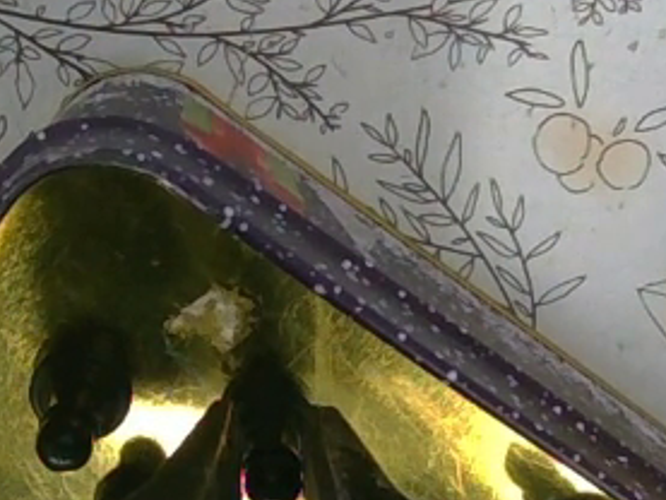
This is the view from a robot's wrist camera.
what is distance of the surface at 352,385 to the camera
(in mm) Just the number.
167

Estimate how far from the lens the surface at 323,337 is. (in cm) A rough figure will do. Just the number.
16

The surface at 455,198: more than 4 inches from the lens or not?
Yes

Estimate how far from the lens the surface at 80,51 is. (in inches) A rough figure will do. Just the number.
6

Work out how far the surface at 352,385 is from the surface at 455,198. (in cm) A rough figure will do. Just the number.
3

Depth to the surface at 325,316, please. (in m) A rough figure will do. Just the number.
0.16

